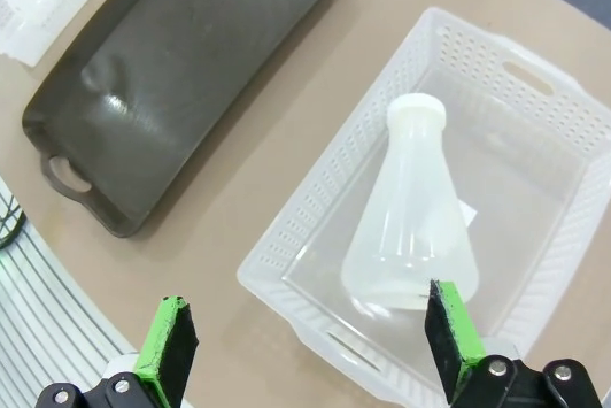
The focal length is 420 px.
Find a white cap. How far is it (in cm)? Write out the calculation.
Pixel: (415, 101)
Edges: (388, 109), (446, 112)
Size in pixels = √((446 − 388)² + (112 − 109)²) = 58 px
Physical size ≈ 4.9 cm
Distance = focal length × physical size / size in pixels = 420 × 4.9 / 58 = 35.5 cm
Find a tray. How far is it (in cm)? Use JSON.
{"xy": [172, 47], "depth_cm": 46.5}
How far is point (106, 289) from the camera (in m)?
0.42
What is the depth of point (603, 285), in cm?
31.3
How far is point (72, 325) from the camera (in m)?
0.57
